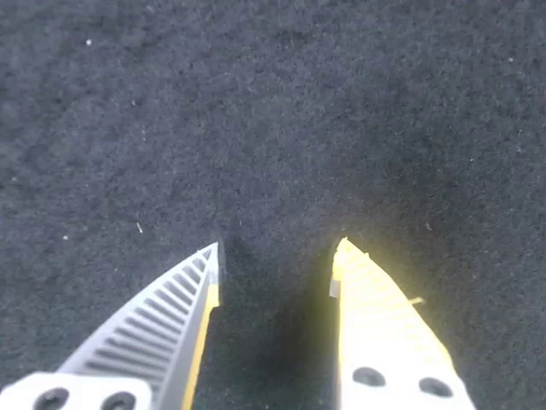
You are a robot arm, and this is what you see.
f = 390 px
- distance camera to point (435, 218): 130 millimetres
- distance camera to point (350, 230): 126 millimetres
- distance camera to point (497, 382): 148 millimetres
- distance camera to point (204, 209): 118 millimetres
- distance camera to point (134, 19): 104 millimetres
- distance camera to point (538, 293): 143 millimetres
